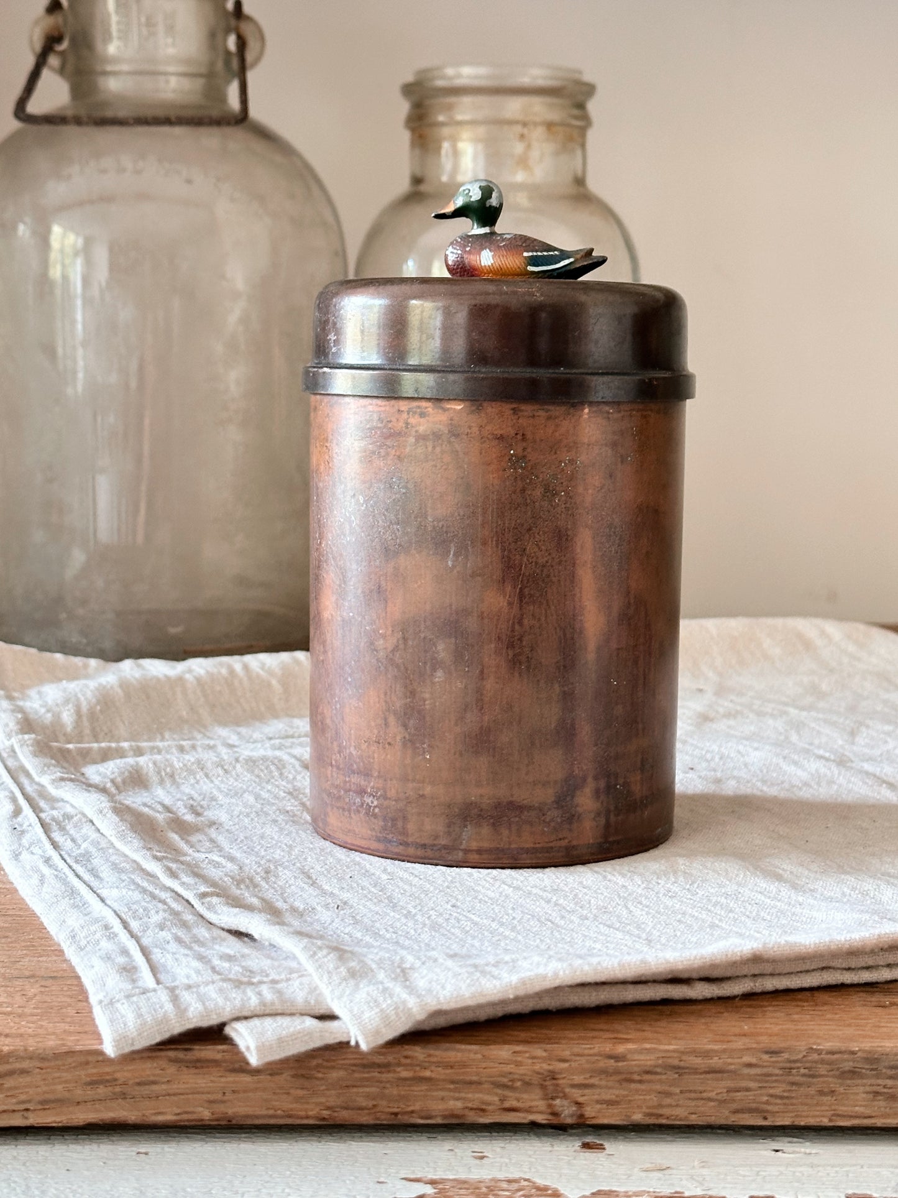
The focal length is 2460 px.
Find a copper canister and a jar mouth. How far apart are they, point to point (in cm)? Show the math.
Copper canister: pixel (497, 567), depth ≈ 68.5 cm
Jar mouth: pixel (499, 82), depth ≈ 99.6 cm
Gap across the image ≈ 20.0 cm
Depth gap = 99.6 − 68.5 = 31.1 cm
Total distance = √(gap across the image² + depth gap²) = √(20.0² + 31.1²) = 37.0 cm
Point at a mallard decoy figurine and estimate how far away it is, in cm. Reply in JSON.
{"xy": [504, 245], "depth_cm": 68.9}
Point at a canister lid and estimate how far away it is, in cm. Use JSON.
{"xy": [502, 339], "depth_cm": 67.4}
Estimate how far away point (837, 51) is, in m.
1.092
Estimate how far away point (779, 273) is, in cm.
111.4
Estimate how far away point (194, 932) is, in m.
0.628
